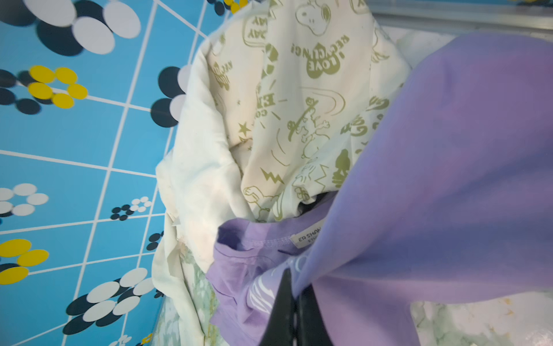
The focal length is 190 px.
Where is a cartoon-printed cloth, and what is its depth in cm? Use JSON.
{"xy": [298, 75], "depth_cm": 17.0}
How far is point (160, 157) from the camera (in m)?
0.408
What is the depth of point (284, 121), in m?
0.172
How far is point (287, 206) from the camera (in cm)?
17.0
